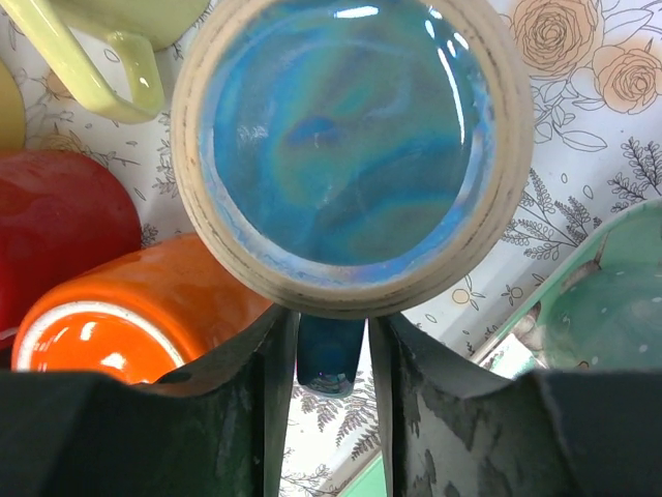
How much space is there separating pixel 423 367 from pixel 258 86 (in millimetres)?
69

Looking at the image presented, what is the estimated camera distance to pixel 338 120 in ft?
0.288

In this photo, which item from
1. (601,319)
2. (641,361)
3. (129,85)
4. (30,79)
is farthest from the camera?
(30,79)

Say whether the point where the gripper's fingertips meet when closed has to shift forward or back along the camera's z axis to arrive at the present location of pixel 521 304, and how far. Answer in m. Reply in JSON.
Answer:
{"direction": "forward", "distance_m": 0.050}

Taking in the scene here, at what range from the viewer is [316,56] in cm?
8.5

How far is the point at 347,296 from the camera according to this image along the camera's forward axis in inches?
3.83

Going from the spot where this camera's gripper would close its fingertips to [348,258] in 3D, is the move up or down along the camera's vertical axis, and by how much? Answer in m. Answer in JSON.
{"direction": "up", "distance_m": 0.018}

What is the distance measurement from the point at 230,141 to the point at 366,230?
0.037m

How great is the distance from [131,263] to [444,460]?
0.457 ft

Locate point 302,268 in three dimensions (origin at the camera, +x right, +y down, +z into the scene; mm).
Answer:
(-8, 4, 97)

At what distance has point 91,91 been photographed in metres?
0.149

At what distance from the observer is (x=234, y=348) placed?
0.308 ft

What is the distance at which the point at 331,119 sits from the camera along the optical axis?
0.289 ft

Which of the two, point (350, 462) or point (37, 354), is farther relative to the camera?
point (350, 462)

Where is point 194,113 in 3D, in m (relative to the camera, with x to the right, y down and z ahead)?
(-0.032, -0.032, 0.091)

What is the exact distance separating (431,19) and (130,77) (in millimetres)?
154

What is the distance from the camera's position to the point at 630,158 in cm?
18.4

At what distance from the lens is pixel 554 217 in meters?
0.194

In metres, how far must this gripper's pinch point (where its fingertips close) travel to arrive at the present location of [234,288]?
0.047

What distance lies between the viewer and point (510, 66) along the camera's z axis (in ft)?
0.271

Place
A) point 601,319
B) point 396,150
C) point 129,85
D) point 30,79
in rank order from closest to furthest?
1. point 396,150
2. point 601,319
3. point 129,85
4. point 30,79

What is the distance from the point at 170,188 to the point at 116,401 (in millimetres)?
194

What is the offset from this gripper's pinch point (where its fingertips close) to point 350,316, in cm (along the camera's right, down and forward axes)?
(0.6, -0.4, -4.8)

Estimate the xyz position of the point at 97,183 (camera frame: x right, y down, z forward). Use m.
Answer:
(-0.119, -0.035, 0.201)

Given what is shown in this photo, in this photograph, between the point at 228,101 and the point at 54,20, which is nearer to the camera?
the point at 228,101

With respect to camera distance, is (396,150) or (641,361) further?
(641,361)

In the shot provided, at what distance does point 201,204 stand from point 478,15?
7.3cm
